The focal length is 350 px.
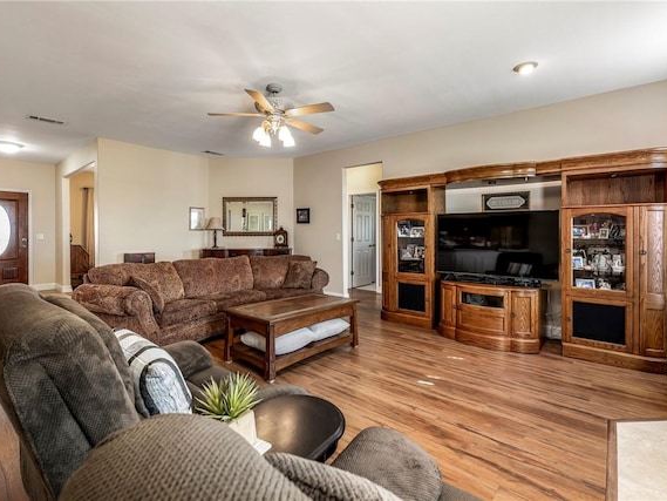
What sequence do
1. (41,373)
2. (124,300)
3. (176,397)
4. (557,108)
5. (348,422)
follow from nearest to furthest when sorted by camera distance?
(41,373) → (176,397) → (348,422) → (124,300) → (557,108)

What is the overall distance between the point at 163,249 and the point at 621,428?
6279mm

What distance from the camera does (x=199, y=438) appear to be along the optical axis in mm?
422

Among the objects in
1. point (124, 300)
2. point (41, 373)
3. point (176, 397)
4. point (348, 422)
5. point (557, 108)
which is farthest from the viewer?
point (557, 108)

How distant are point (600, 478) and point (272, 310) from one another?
8.00 ft

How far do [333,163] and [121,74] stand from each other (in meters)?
3.65

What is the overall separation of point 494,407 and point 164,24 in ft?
11.7

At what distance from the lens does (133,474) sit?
0.38 metres

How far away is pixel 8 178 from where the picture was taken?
673cm

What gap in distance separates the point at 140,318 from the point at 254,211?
3.87 m

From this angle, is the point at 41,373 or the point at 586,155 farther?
the point at 586,155

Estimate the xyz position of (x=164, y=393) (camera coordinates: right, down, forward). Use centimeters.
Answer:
(-56, 48, 116)

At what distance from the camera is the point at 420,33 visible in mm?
2645

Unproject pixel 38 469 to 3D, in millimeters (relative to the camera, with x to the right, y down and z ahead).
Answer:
(-698, 518, 812)

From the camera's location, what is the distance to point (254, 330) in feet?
9.95

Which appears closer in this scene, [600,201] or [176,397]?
[176,397]

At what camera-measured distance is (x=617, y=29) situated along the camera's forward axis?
2.65 metres

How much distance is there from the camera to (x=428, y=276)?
4.56 meters

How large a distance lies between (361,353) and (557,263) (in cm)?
226

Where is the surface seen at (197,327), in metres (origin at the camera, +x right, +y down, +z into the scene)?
(-1.48, 0.84, 3.78)

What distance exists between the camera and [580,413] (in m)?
2.48

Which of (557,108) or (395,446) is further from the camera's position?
(557,108)

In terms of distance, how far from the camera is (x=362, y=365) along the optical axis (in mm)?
3297
